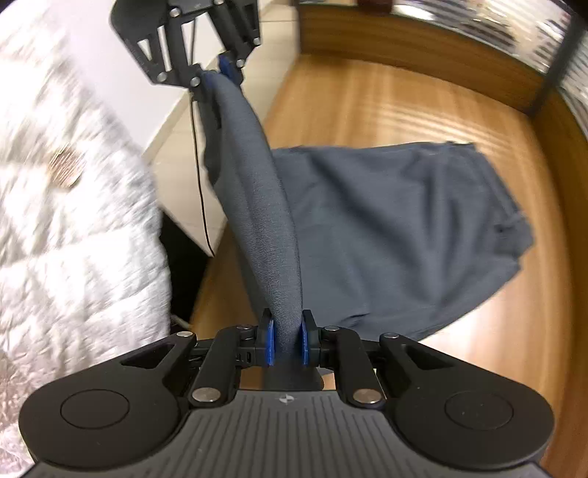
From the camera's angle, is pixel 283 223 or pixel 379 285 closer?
pixel 283 223

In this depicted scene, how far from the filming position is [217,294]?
11.59 inches

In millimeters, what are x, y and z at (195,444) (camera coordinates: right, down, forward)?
(-18, 37, 40)

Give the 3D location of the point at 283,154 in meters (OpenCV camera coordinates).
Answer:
(-0.007, -0.126, 0.350)

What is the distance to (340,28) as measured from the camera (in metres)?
0.381

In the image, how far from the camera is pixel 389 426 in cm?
4.5

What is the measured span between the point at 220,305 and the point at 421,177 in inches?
11.50

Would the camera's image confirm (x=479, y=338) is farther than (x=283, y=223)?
Yes

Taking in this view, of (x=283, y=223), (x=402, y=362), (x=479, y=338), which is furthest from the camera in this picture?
(x=479, y=338)

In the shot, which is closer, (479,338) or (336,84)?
(479,338)

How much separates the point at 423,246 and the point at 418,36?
0.397 meters

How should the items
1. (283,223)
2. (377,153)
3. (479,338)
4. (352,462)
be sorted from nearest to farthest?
1. (352,462)
2. (283,223)
3. (479,338)
4. (377,153)

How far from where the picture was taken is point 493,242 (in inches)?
10.61

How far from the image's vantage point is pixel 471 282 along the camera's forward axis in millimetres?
261

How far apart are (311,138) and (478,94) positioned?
39.5 cm

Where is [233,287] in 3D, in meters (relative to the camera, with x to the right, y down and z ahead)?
(-0.061, 0.043, 0.294)

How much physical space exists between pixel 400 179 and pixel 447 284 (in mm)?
141

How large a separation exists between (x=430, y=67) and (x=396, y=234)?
0.384 m

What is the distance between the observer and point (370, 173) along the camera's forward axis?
32.4 centimetres

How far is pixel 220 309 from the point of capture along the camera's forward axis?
0.288 meters

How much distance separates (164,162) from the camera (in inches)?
53.86

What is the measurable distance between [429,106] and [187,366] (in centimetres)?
50.8

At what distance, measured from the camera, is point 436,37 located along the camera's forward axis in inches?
12.77
